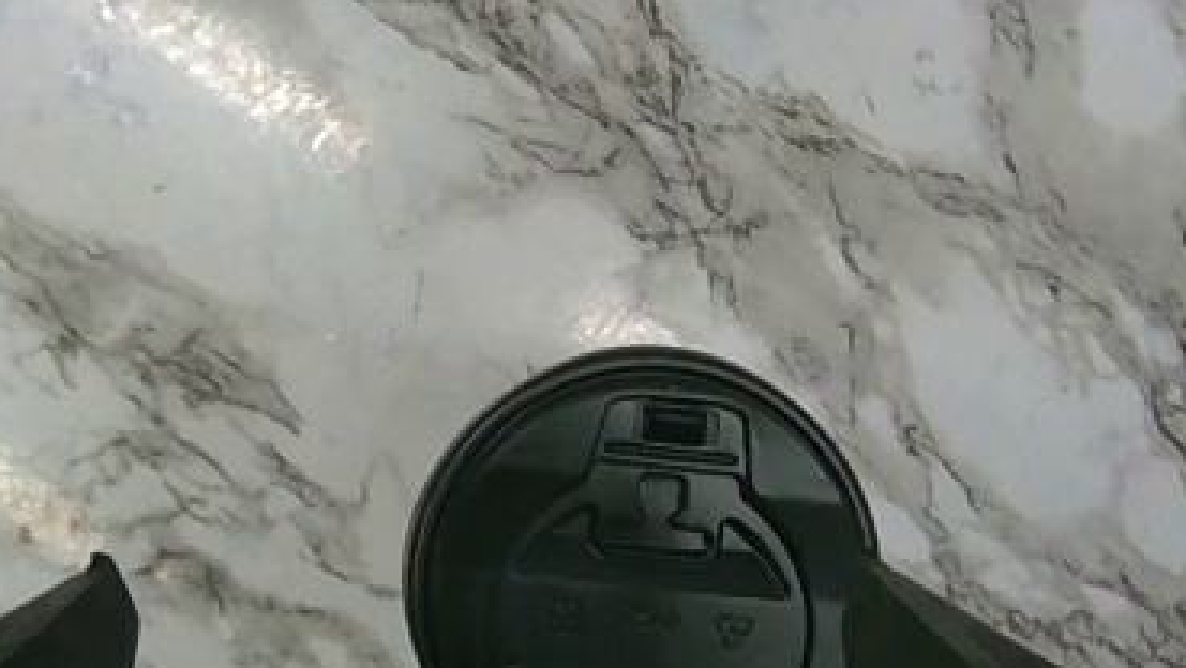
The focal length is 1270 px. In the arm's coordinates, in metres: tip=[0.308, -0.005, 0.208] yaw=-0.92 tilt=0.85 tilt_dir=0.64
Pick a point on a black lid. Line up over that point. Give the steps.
Black lid: pixel (637, 544)
Spot straight below the gripper: (495, 536)
Gap right in the picture: about 0.026 m
Gap up in the picture: about -0.002 m
Picture right, in the arm's axes = (cos(yaw), sin(yaw)) = (cos(-0.92), sin(-0.92)) = (0.606, -0.796)
Picture up, in the arm's axes = (-sin(yaw), cos(yaw)) = (0.796, 0.606)
Move = gap right * picture right + gap up * picture up = 0.026 * (0.606, -0.796) + (-0.002) * (0.796, 0.606) = (0.014, -0.022) m
Target = tip + move = (0.308, -0.005) + (0.014, -0.022) = (0.322, -0.027) m
Length of the move = sqrt(0.014^2 + (-0.022)^2) = 0.026 m
Lined up already (within 0.02 m)? 0.026 >= 0.02, so no
